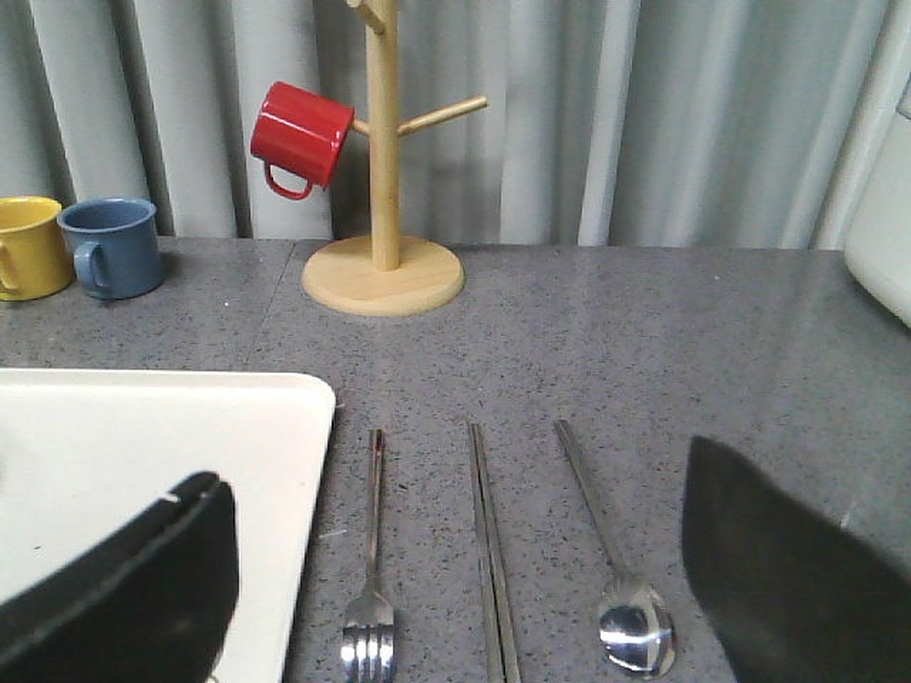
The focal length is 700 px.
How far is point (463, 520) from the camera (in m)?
0.403
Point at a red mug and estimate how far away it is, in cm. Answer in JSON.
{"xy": [302, 127], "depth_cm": 56.4}
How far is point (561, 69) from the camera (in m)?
0.658
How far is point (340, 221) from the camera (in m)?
0.740
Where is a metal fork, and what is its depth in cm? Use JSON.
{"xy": [367, 632], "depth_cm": 33.9}
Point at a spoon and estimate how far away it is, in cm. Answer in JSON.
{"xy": [636, 633], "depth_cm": 34.1}
